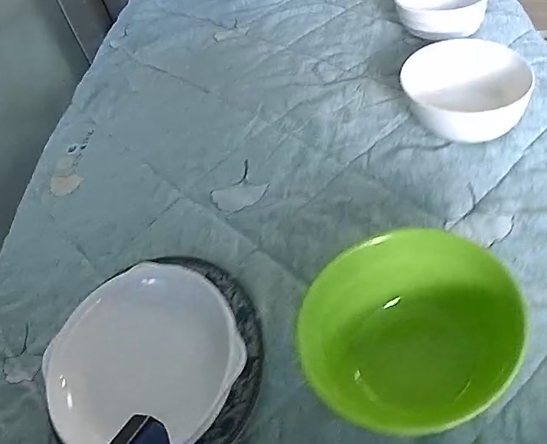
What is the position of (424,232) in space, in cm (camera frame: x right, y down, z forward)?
(8.9, 0.6, 29.1)

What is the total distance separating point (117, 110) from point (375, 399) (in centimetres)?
47.0

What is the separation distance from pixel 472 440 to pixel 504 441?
0.019 metres

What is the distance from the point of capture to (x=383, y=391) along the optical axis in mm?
284

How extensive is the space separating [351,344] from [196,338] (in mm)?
107

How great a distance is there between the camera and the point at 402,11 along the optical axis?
0.487 m

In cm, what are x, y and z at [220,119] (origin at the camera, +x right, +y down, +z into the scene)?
(-5.7, -10.6, 51.5)

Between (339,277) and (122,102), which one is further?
(122,102)

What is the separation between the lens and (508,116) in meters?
0.356

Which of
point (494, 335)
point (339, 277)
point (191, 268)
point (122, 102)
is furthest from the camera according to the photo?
point (122, 102)

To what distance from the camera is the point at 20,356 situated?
0.394 metres

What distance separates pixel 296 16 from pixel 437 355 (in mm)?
491

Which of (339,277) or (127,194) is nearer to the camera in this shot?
(339,277)

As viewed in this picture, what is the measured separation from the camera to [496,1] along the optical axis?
54.7cm

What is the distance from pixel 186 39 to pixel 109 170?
0.813ft

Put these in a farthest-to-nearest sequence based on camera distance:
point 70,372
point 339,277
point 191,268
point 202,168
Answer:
point 202,168, point 191,268, point 70,372, point 339,277

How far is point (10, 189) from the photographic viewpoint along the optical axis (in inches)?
41.61

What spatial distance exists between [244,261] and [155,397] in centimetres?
12.3

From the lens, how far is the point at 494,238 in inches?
13.08

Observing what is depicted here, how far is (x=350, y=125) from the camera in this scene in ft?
1.484

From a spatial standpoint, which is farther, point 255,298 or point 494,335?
point 255,298

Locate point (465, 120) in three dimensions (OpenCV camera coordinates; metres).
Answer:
(0.144, -0.081, 0.363)

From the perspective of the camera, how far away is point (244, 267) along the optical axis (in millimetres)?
381
